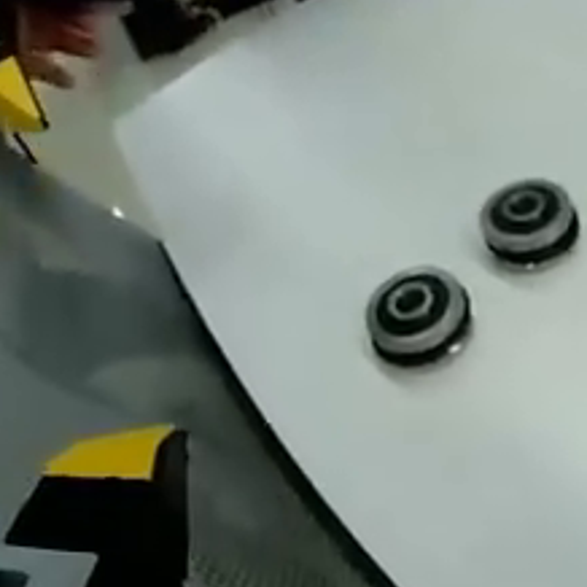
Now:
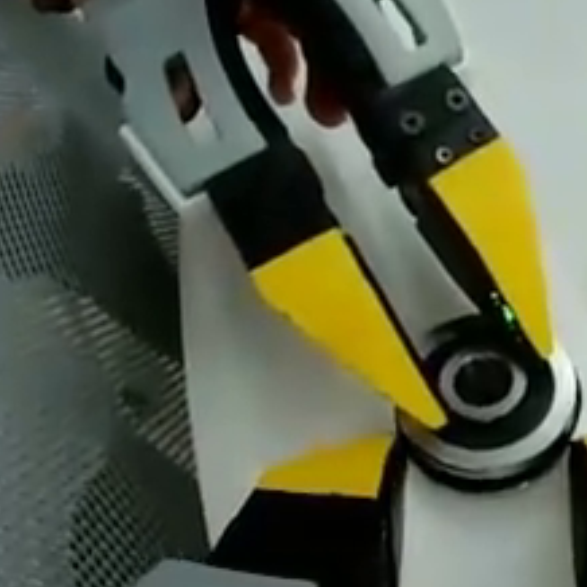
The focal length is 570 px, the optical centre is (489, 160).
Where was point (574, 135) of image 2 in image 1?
[430, 164]
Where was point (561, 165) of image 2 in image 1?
[426, 184]
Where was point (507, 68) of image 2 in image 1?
[375, 136]
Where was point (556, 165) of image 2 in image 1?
[423, 185]
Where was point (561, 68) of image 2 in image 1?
[410, 124]
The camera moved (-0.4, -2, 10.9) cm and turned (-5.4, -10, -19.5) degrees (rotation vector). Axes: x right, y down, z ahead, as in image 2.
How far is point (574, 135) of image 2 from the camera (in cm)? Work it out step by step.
Match in image 1: (430, 164)
Lens distortion: small
Corrected for the turn = (430, 164) rotated by (5.4, 10, 19.5) degrees = (539, 108)
Shift in x = 539 − 574 = -35 px
Pixels from centre = 539 − 489 = 50 px
Depth = (focal length × move right − pixels from centre × move ahead) / shift = (570 × (-0.4) − 50 × 10.9) / (-35) = (-228 − 545) / (-35) = -773 / (-35) = 22.1 cm
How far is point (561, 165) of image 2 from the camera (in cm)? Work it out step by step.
Match in image 1: (426, 184)
Lens distortion: small
Corrected for the turn = (426, 184) rotated by (5.4, 10, 19.5) degrees = (529, 126)
Shift in y = 126 − 165 = -39 px
Pixels from centre = 126 − 160 = -34 px
Depth = (focal length × move down − pixels from centre × move ahead) / shift = (570 × (-2) − (-34) × 10.9) / (-39) = (-1140 − (-370.6)) / (-39) = -769.4 / (-39) = 19.7 cm
